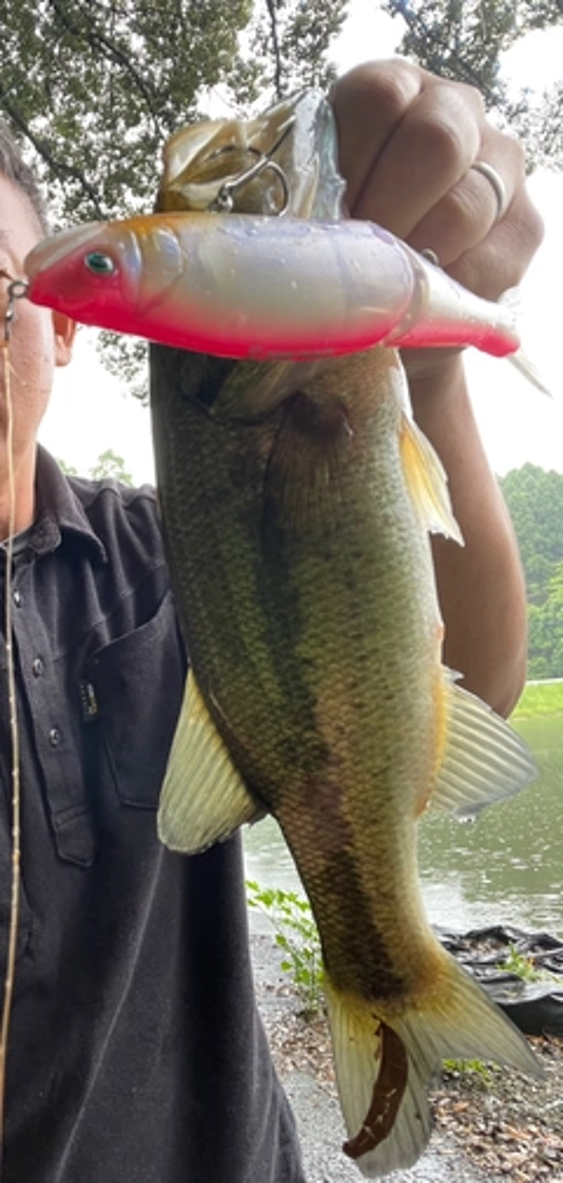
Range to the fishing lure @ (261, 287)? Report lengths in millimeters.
The fishing lure @ (261, 287) sits about 535mm away.

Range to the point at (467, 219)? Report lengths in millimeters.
The point at (467, 219) sits about 703mm away.

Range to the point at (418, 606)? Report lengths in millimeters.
The point at (418, 606) sits about 699mm away.

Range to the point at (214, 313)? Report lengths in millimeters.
The point at (214, 313) sits about 532mm away.

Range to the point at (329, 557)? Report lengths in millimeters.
The point at (329, 557) sits about 687mm away.

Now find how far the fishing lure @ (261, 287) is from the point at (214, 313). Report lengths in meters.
My estimate is 0.019m.

